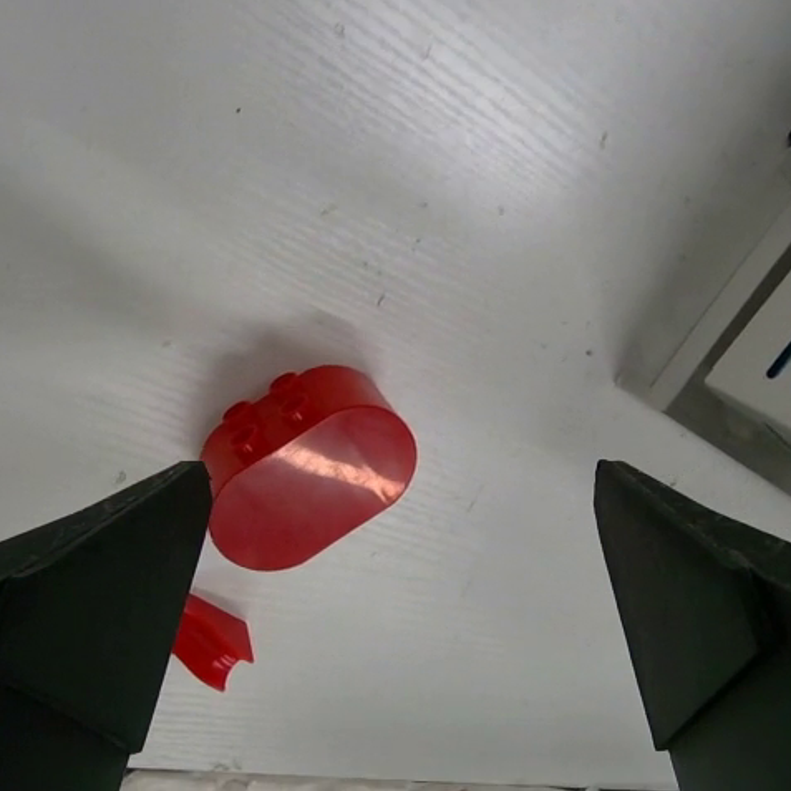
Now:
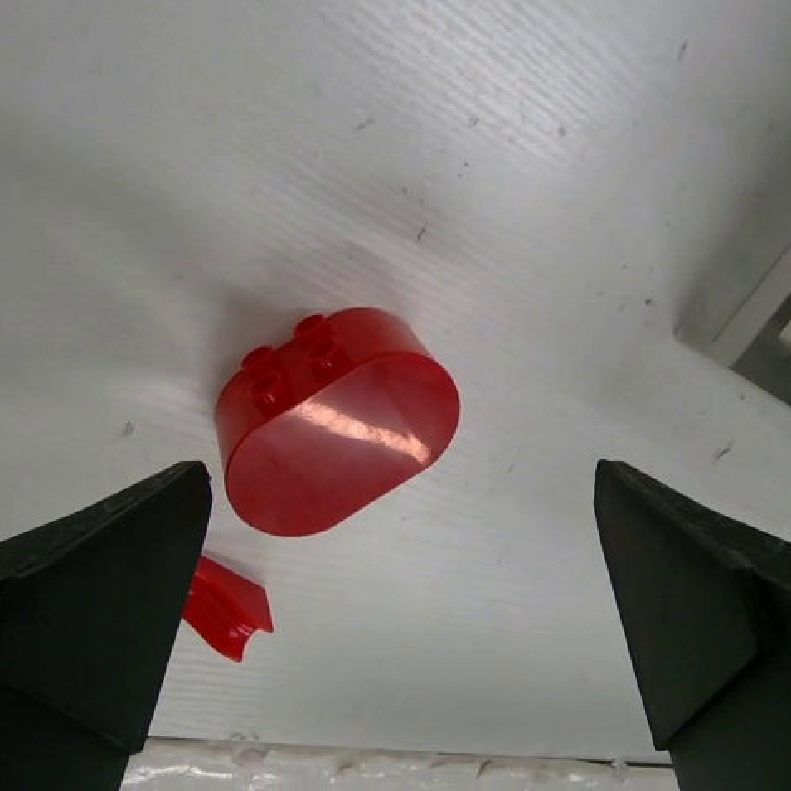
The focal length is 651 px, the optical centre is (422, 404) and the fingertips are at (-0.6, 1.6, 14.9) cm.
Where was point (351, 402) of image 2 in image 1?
[320, 450]
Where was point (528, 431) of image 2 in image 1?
[485, 472]
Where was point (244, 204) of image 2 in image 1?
[223, 279]
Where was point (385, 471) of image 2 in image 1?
[353, 510]
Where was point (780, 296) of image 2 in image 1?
[706, 345]
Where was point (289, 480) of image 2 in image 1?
[266, 519]
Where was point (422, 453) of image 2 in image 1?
[385, 493]
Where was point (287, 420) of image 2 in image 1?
[264, 466]
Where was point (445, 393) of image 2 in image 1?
[404, 441]
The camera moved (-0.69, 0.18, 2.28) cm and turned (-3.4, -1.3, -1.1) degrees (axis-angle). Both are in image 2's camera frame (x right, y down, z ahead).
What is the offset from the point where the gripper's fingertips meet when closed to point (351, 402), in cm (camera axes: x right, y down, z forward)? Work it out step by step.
Match in image 1: (320, 450)
Lens distortion: small
With the camera's turn undone = (320, 450) rotated by (3.4, 1.3, 1.1) degrees = (335, 409)
Parallax in x = 335 - 351 = -16 px
Pixels from centre = 335 - 422 = -87 px
Depth = (focal length * move right - pixels from centre * move ahead) / parallax = (651 * (-0.69) - (-87) * 2.28) / (-16) = (-449.19 - (-198.36)) / (-16) = -250.83 / (-16) = 15.7 cm
Right of the camera = (x - centre x) * depth / focal length = (351 - 422) * 15.7 / 651 = -1.7 cm
Down from the camera = (y - centre y) * depth / focal length = (402 - 404) * 15.7 / 651 = 0.0 cm
From the fingertips = (right, down, depth) - fingertips = (-1.7, 0.0, 15.7) - (-0.6, 1.6, 14.9) = (-1.1, -1.6, 0.8) cm
Between the fingers? no
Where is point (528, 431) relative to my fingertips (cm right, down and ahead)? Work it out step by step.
Match in image 1: (485, 472)
Lens distortion: small
With the camera's turn undone = (485, 472) rotated by (3.4, 1.3, 1.1) degrees = (499, 435)
Parallax in x = 499 - 528 = -29 px
Pixels from centre = 499 - 422 = 77 px
Depth = (focal length * move right - pixels from centre * move ahead) / parallax = (651 * (-0.69) - 77 * 2.28) / (-29) = (-449.19 - 175.56) / (-29) = -624.75 / (-29) = 21.5 cm
Right of the camera = (x - centre x) * depth / focal length = (528 - 422) * 21.5 / 651 = 3.5 cm
Down from the camera = (y - centre y) * depth / focal length = (431 - 404) * 21.5 / 651 = 0.9 cm
From the fingertips = (right, down, depth) - fingertips = (3.5, 0.9, 21.5) - (-0.6, 1.6, 14.9) = (4.1, -0.7, 6.6) cm
Between the fingers? no
